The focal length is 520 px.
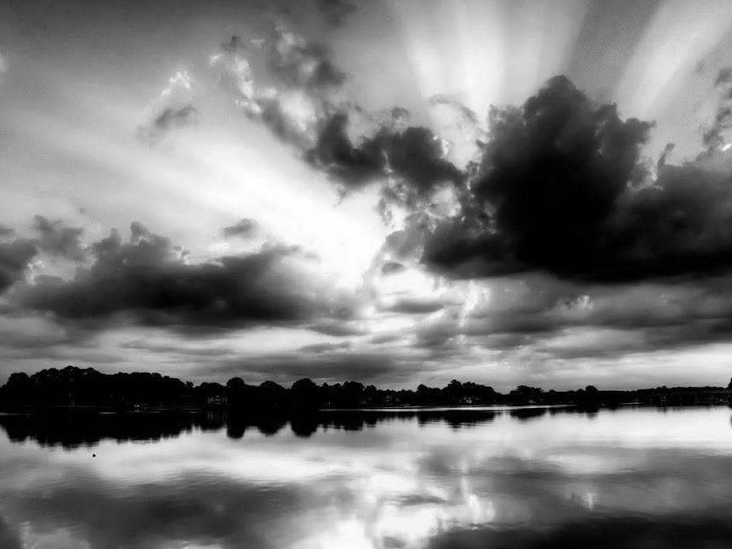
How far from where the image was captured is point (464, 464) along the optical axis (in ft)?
147

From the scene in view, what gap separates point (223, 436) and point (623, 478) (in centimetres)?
6122

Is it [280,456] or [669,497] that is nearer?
[669,497]

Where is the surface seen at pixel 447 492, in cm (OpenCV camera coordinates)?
(538, 1415, 3227)

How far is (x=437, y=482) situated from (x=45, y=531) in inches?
901

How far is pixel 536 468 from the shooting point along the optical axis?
1612 inches

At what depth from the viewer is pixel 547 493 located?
3089cm

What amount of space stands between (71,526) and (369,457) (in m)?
29.1

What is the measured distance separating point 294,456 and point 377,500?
82.9ft

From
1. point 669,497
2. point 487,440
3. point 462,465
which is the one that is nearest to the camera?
point 669,497

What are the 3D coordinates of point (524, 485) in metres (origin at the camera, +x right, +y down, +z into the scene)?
(10.91, 14.53, 33.73)

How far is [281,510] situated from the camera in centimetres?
2937

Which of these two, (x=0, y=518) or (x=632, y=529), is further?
(x=0, y=518)

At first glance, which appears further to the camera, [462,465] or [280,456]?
[280,456]

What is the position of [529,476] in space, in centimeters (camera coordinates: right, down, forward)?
(1239, 1538, 3734)

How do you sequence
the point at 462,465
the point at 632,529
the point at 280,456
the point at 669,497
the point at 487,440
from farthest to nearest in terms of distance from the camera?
the point at 487,440, the point at 280,456, the point at 462,465, the point at 669,497, the point at 632,529

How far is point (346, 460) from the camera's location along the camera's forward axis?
50.0 m

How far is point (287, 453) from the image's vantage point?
188 feet

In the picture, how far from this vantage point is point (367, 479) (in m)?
38.2

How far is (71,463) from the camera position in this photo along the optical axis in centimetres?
5150

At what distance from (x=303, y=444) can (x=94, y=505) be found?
37.1m

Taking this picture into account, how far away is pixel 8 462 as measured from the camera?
174ft

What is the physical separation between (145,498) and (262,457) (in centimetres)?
2107
